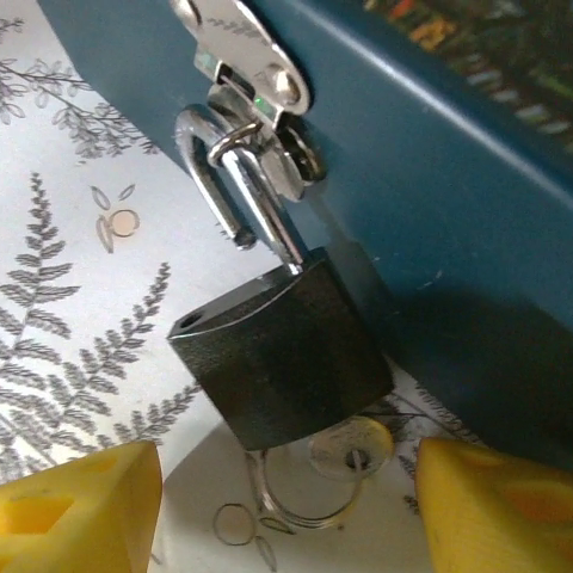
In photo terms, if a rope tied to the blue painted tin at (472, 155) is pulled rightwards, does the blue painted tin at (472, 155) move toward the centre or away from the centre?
Away from the centre.

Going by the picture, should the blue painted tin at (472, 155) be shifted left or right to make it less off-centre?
Left.

